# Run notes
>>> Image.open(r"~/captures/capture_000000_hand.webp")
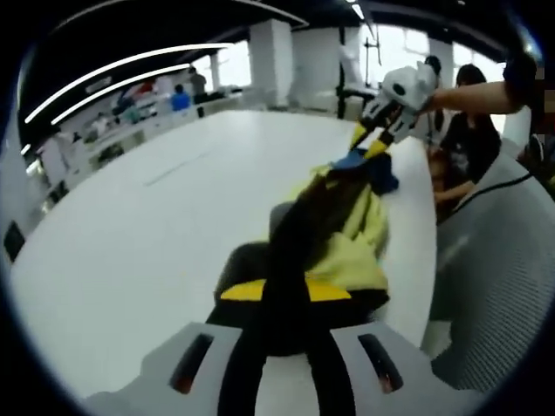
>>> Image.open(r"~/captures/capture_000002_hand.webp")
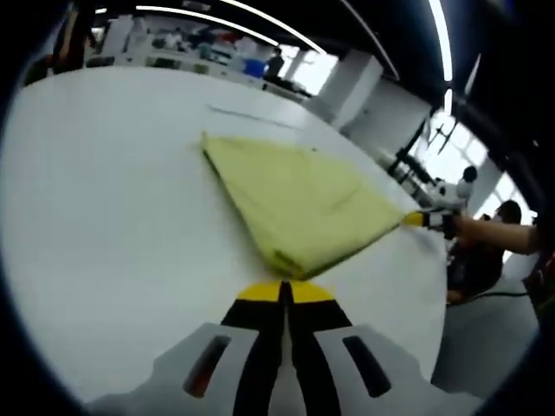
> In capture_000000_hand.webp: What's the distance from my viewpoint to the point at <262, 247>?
6.1in
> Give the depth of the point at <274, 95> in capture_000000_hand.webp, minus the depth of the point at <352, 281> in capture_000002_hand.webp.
135.1in
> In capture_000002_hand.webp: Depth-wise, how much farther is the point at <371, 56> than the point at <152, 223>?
102.8in
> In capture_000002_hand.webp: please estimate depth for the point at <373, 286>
6.4in
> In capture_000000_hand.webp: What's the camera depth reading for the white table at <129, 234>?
9.7in
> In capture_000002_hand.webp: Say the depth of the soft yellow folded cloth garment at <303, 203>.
8.0in
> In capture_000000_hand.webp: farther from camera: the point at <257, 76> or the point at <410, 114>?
The point at <257, 76>
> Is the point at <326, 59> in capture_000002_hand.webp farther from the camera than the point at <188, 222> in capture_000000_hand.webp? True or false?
True
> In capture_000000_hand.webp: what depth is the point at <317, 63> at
137.8in
